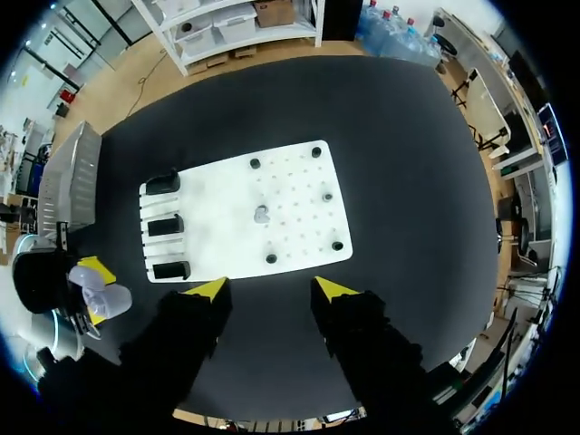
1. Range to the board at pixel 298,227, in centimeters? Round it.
approx. 23 centimeters
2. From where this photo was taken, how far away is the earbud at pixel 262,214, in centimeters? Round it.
approx. 22 centimeters
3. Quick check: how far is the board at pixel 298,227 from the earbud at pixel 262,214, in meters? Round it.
approx. 0.05 meters
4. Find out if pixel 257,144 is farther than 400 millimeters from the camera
no
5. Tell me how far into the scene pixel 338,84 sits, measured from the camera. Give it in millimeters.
approx. 258 millimeters
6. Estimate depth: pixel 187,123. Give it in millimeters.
approx. 270 millimeters
